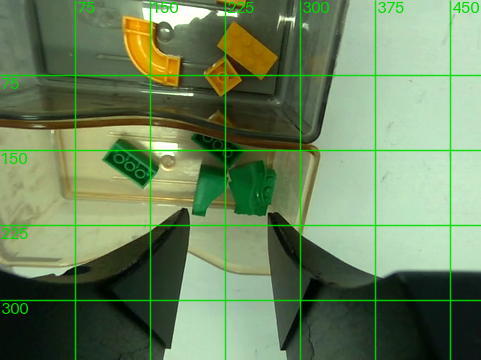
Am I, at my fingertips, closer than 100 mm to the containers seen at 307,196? yes
